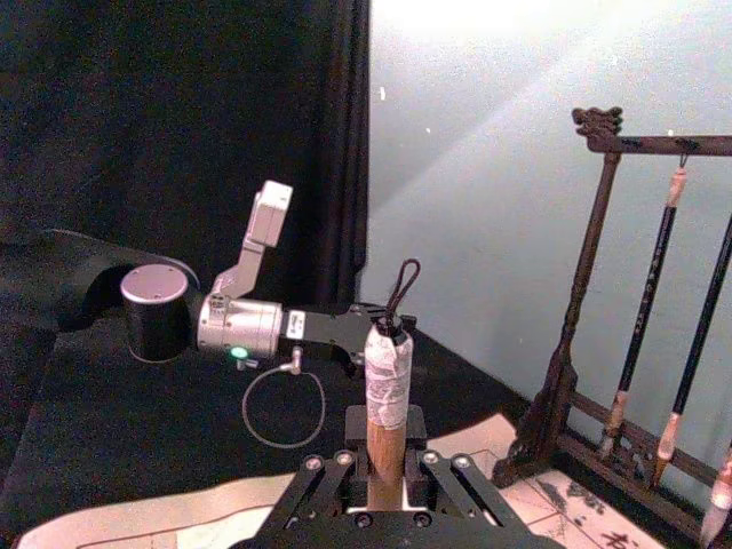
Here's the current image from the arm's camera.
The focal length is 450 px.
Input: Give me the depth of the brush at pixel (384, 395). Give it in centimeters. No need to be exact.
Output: Depth: 13 centimeters.
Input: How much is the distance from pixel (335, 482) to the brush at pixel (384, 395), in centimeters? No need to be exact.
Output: I'd say 3 centimeters.
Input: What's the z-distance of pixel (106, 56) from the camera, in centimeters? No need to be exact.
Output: Around 82 centimeters.
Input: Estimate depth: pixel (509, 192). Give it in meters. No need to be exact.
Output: The depth is 0.66 meters.
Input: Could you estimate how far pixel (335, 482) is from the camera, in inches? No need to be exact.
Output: 5 inches.
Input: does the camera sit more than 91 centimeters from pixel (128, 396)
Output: Nope
